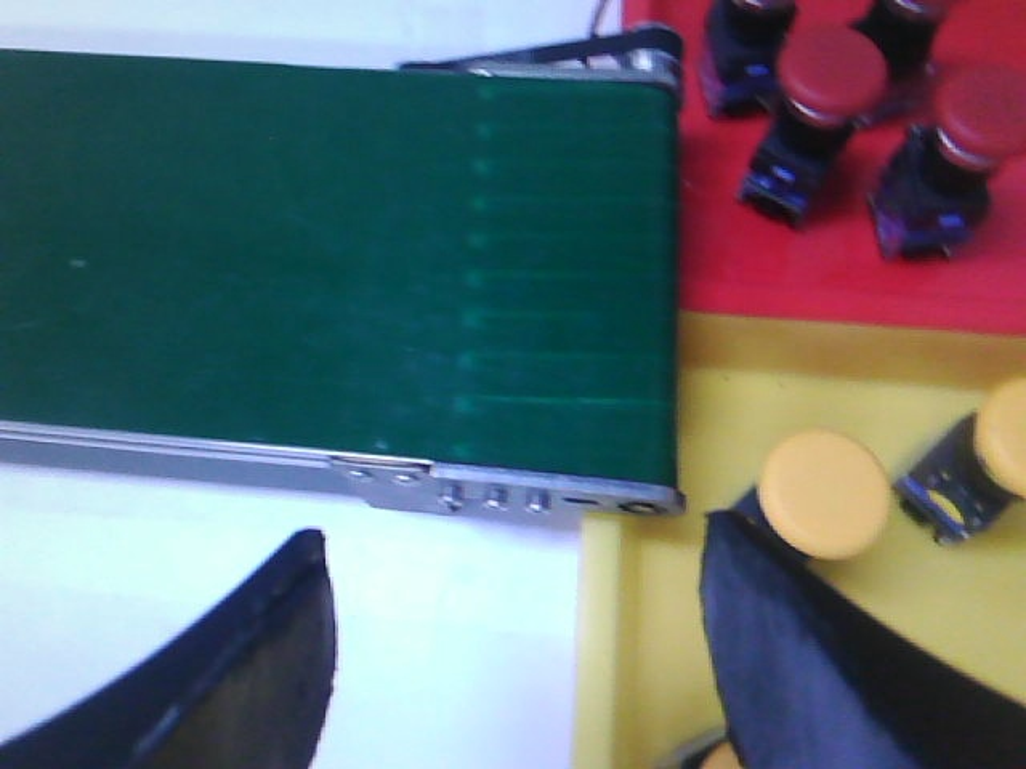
Q: Benchmarked against the red tray at <746, 263>, is the yellow button at <824, 487> farther or closer from the viewer's standpoint?
A: Closer.
Q: Ignoring left and right, is the yellow tray at <760, 380> up or down from the red tray at <746, 263> in the picture?
A: Down.
Q: If the yellow tray at <760, 380> had to go to where the red button at <831, 71> is, what would the move be in the camera's left/right, up/down and forward/back directions? Give it in cm.
A: 1.1 cm right, 11.1 cm up and 4.2 cm back.
Q: Moving the red button at <831, 71> toward the yellow button at <824, 487>: up or down, as seen in the picture?
A: Down.
Q: Compared with 2 cm, is the red button at <831, 71> wider? Return a boolean.
A: True
